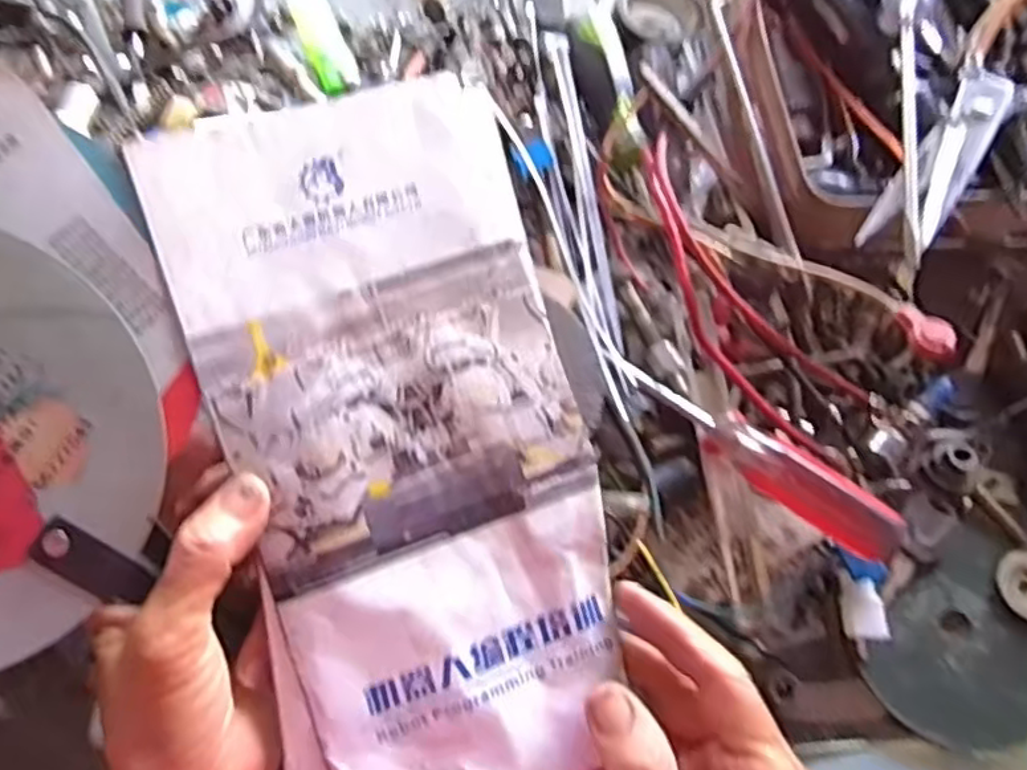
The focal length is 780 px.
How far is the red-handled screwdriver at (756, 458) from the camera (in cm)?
36.0
